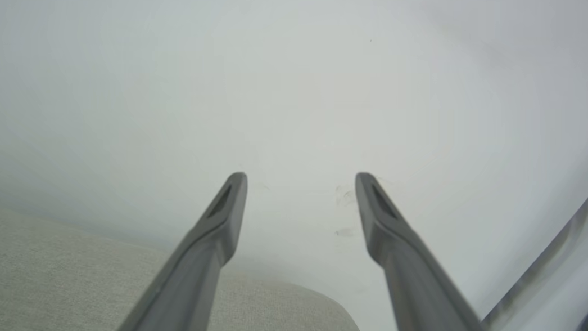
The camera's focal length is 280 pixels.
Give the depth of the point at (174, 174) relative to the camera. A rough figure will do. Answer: Somewhere near 21 in.
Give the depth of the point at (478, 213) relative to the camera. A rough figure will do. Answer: Somewhere near 24 in.
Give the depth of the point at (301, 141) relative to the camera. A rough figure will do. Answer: Somewhere near 20 in.
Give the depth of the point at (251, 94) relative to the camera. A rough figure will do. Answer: Somewhere near 19 in.
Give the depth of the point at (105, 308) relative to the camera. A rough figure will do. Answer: Somewhere near 11 in.
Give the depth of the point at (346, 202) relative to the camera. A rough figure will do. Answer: Somewhere near 23 in.
